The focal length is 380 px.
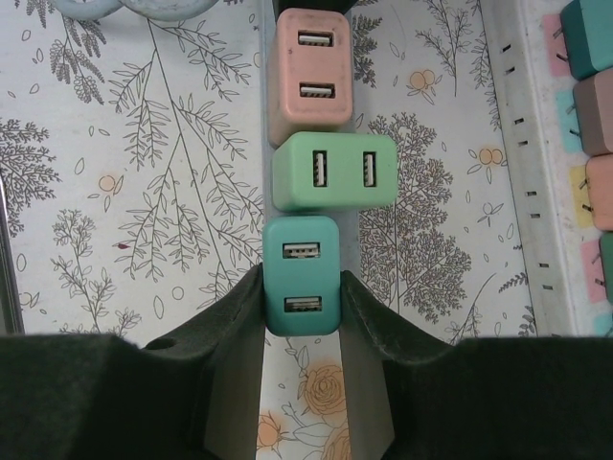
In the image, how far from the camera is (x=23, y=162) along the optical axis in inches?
6.79

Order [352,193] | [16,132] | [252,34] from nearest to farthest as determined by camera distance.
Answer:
1. [352,193]
2. [16,132]
3. [252,34]

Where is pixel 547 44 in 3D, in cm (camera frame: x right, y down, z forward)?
(13.0, -10.0, 20.2)

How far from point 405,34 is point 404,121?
51 mm

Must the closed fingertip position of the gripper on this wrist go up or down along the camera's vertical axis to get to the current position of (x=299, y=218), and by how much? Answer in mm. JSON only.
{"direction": "up", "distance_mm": 22}

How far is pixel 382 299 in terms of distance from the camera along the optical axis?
0.691 ft

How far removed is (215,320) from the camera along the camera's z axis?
0.294ft

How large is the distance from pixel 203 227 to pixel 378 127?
11.0cm

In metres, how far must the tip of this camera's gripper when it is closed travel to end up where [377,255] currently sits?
0.074

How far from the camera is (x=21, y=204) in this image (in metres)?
0.172

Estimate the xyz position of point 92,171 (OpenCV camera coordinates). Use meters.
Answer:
(-0.103, -0.027, 0.179)

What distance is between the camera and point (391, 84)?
0.703 ft

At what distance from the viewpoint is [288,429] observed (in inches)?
7.76

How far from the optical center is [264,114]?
19.7cm

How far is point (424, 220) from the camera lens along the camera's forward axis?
8.56 inches

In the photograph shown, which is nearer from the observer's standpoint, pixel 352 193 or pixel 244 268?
pixel 352 193

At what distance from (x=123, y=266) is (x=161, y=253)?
0.061 ft

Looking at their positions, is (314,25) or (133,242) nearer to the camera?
(314,25)

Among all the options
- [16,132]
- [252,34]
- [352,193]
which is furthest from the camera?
[252,34]

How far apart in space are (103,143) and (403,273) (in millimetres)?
170

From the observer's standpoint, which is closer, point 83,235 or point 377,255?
point 83,235

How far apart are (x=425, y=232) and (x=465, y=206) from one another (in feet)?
0.099

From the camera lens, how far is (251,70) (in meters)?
0.197

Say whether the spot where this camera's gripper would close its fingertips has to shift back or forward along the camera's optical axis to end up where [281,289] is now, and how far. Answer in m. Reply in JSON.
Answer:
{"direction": "back", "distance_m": 0.033}

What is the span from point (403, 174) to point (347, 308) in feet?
0.425

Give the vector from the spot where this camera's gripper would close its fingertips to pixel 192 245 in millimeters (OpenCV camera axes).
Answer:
(-56, -10, 39)

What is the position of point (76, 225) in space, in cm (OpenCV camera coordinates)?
(-11.0, -0.1, 17.7)
